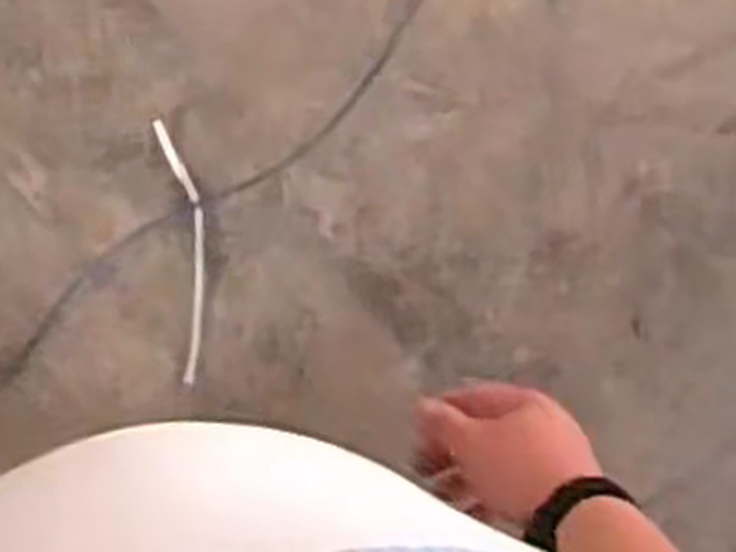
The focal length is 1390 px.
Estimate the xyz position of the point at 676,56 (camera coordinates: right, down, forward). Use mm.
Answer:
(364, -264, 1727)

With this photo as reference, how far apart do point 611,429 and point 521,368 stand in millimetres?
141

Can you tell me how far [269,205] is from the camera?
1.634 m

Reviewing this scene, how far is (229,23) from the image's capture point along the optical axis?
1.667 m

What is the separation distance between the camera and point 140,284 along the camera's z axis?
159.2 centimetres

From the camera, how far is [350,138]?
65.39 inches

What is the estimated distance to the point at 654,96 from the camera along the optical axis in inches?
67.67

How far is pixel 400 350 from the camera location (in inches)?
63.36

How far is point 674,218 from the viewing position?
168.4 cm

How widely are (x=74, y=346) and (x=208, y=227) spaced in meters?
0.211

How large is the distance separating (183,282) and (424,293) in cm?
28.0

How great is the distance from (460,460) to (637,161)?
94.4cm

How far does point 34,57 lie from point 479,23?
0.536 meters

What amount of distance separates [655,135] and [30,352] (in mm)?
780

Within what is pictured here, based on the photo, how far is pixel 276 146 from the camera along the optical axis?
164.8 cm

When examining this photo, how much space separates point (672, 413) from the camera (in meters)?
1.658

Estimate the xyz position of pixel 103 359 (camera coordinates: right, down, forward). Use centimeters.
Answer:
(-30.0, 9.5, 156.2)

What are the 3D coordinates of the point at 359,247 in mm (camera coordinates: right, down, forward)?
(-12, -34, 1635)
